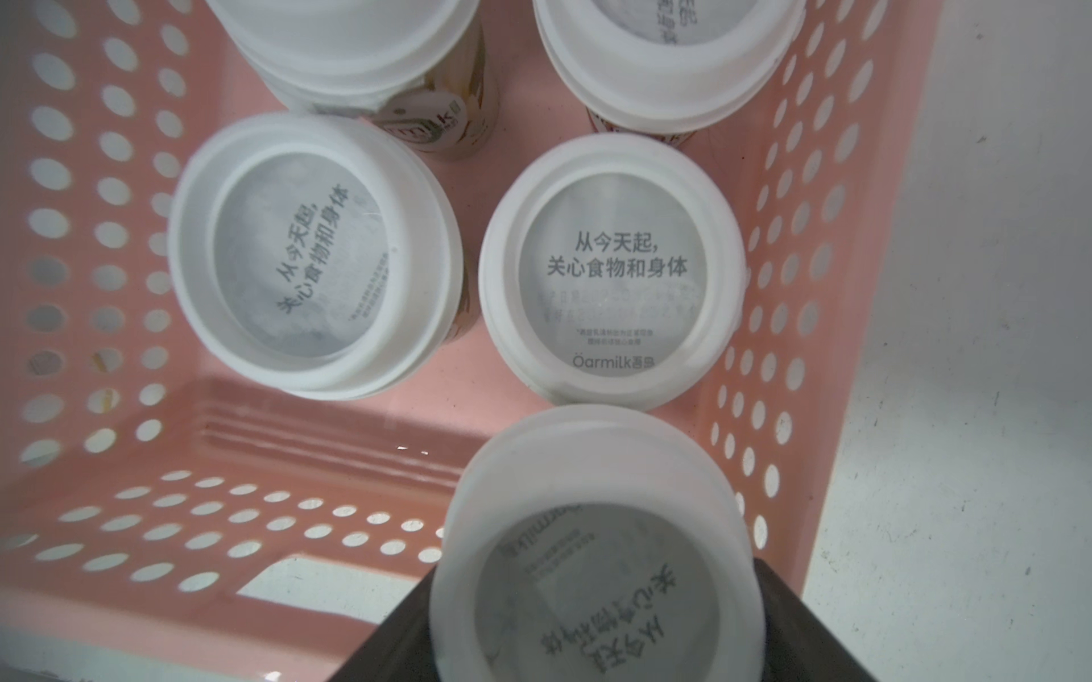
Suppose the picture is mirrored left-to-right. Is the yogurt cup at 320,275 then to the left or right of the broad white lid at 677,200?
right

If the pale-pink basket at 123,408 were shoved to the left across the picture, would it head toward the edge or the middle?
the edge

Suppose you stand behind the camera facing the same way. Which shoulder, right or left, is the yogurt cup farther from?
right

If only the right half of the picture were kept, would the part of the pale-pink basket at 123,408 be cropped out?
yes

